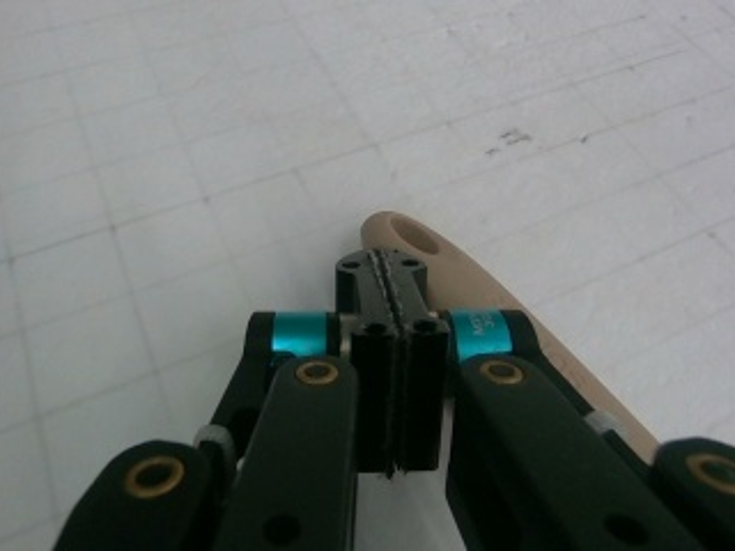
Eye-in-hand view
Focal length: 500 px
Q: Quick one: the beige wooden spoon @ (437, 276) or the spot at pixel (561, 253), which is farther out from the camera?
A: The spot at pixel (561, 253)
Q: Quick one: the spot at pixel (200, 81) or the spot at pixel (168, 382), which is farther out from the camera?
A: The spot at pixel (200, 81)
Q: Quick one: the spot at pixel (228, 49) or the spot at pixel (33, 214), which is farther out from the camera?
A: The spot at pixel (228, 49)
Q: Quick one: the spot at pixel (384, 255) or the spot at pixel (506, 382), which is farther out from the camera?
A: The spot at pixel (384, 255)
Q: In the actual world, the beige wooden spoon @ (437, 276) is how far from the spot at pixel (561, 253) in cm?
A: 4.5 cm
